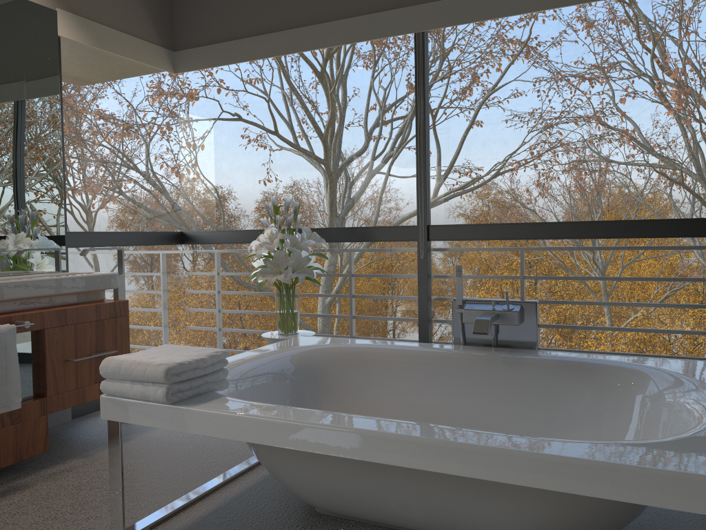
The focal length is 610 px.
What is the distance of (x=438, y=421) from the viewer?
265 cm

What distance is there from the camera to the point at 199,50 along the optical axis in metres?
4.16

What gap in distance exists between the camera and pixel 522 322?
2797 mm

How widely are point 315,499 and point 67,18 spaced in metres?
2.98

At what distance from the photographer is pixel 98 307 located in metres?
3.09

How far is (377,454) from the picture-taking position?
1.63 meters

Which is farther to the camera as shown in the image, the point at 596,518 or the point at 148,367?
the point at 148,367

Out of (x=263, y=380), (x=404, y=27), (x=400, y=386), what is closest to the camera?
(x=263, y=380)

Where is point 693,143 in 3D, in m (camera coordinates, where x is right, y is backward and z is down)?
(6.57, -11.78, -2.23)

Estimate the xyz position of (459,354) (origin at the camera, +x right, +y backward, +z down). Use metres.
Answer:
(0.48, -2.73, 0.43)

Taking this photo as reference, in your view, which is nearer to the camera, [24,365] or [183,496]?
[183,496]

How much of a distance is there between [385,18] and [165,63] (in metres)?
1.59

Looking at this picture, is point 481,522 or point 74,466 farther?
point 74,466

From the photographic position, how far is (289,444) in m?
1.75

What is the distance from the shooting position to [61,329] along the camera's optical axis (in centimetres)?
290

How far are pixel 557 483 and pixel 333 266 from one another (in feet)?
51.1

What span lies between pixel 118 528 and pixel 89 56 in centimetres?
857

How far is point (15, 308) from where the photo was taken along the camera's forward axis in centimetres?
281

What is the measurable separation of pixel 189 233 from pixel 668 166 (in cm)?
1421

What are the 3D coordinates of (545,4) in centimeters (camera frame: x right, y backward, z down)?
(100, -317, -132)

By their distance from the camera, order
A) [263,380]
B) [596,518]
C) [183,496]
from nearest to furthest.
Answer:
[596,518] → [183,496] → [263,380]

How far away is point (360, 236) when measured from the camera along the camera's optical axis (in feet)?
12.3

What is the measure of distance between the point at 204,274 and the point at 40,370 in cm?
627
